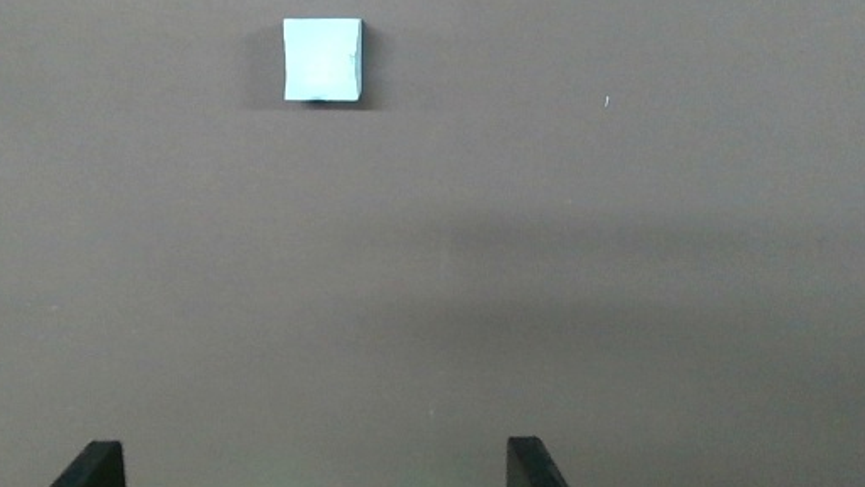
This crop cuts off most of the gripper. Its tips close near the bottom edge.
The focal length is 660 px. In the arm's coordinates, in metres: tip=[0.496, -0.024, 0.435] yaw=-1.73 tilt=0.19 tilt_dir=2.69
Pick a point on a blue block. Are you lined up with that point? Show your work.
Blue block: at (323, 48)
Spot straight below the gripper: (374, 173)
Error right in the image ~ -0.039 m
Error up in the image ~ 0.109 m
Image right, in the arm's axes = (cos(yaw), sin(yaw)) = (cos(-1.73), sin(-1.73)) = (-0.159, -0.987)
Image up, in the arm's axes = (-sin(yaw), cos(yaw)) = (0.987, -0.159)
Move = error right * image right + error up * image up = -0.039 * (-0.159, -0.987) + 0.109 * (0.987, -0.159) = (0.114, 0.021) m
New position = tip + move = (0.496, -0.024) + (0.114, 0.021) = (0.610, -0.003) m
Distance to move = sqrt(0.114**2 + 0.021**2) = 0.116 m
Lined up (within 0.02 m)? 0.116 >= 0.02, so no
